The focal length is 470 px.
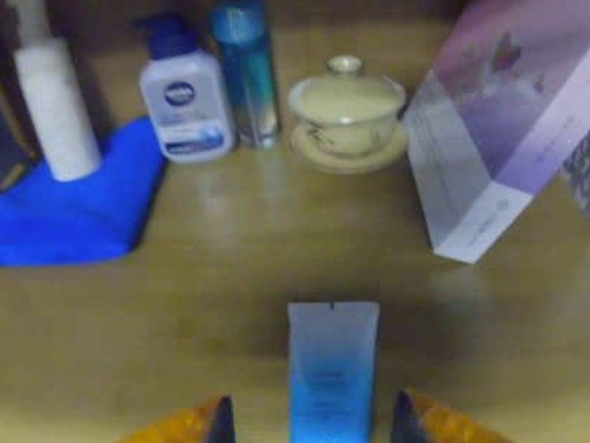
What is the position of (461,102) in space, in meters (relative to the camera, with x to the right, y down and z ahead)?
(0.105, -0.087, 0.276)

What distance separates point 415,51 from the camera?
0.34m

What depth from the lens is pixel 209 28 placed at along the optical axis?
32.1cm

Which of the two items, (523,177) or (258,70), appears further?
(258,70)

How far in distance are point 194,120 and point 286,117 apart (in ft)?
0.26

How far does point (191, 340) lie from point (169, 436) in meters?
0.13

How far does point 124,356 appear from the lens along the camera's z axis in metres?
0.24

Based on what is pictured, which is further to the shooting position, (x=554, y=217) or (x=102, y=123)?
(x=102, y=123)

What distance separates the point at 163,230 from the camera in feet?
1.03

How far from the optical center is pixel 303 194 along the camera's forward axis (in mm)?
329

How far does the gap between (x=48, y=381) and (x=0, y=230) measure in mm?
137

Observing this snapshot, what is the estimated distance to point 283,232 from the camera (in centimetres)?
30.2

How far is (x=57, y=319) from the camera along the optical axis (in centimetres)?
25.9

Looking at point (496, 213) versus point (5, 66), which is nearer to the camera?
point (496, 213)

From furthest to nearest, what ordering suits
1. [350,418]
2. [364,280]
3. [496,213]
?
[364,280] → [496,213] → [350,418]

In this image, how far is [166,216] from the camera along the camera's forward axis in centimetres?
32.6

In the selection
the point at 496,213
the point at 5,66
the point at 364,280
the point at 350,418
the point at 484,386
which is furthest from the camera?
the point at 5,66

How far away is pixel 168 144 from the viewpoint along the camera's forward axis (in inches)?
13.87

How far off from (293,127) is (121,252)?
0.18 metres

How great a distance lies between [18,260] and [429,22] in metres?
0.36

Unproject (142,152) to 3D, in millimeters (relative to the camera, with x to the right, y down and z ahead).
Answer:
(-123, -63, 358)

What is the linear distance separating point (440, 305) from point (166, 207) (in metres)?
0.20

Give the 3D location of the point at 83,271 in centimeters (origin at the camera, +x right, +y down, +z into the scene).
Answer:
(-14.2, 3.9, 29.0)
